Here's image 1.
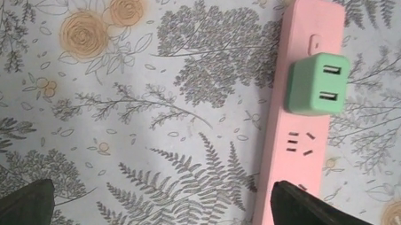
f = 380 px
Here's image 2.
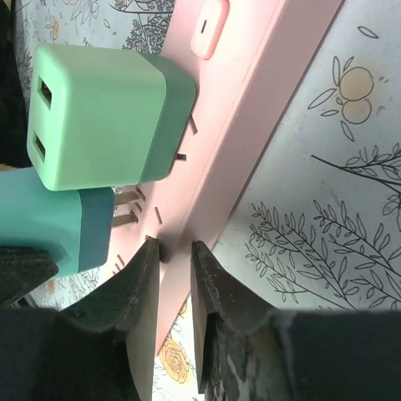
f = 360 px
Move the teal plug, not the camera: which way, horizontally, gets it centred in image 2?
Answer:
right
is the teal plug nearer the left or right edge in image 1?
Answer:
right
